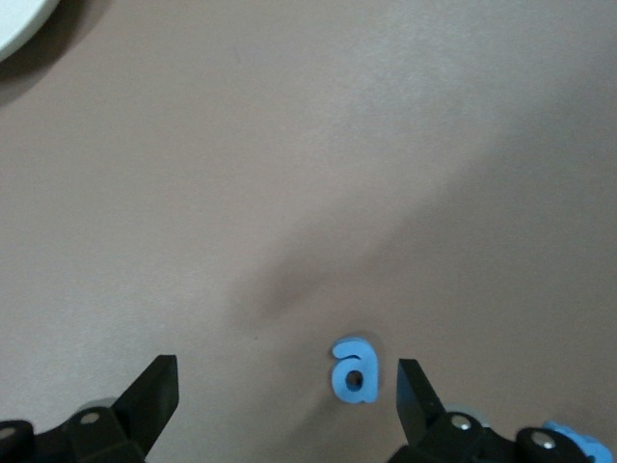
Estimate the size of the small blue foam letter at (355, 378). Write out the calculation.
Actual span ~ 3.5 cm
Endpoints: (355, 337), (355, 402)
Span in the image = 402 - 337 = 65 px
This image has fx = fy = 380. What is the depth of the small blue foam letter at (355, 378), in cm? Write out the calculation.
Distance from the camera = focal length * actual span / span in the image = 380 * 3.5 / 65 = 20.5 cm
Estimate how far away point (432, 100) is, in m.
0.198
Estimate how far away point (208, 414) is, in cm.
20.3
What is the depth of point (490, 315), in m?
0.201
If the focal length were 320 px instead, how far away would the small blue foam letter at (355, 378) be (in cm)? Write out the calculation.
Distance from the camera = focal length * actual span / span in the image = 320 * 3.5 / 65 = 17.2 cm
